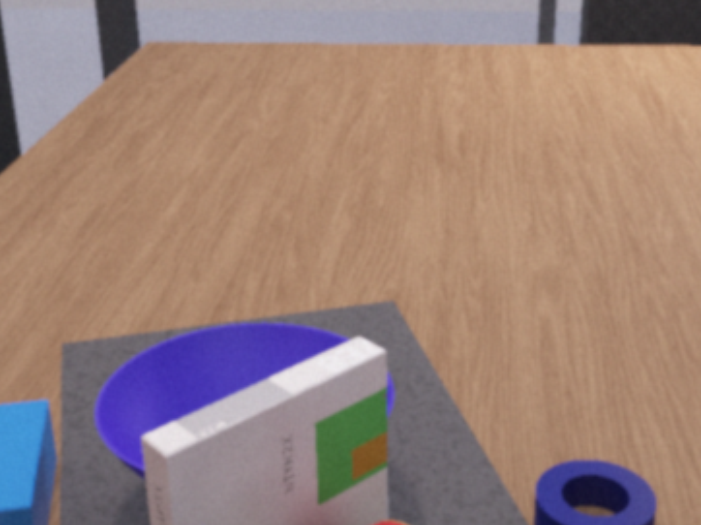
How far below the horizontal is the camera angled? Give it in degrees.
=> Roughly 25°
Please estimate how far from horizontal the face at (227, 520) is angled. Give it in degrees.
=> Roughly 90°
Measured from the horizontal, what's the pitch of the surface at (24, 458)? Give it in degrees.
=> Roughly 0°
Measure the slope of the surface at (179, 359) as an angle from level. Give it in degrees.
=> Roughly 58°
